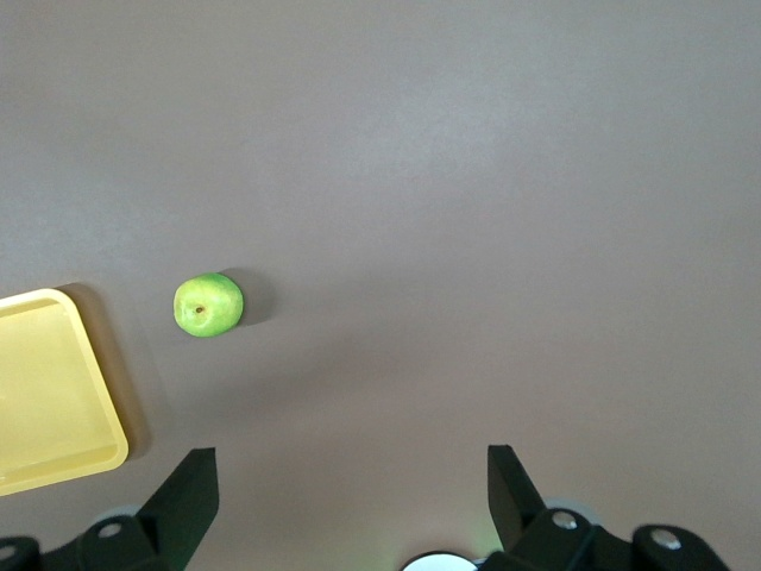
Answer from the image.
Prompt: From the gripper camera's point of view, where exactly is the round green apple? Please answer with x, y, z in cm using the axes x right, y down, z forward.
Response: (-20.8, 1.6, 55.0)

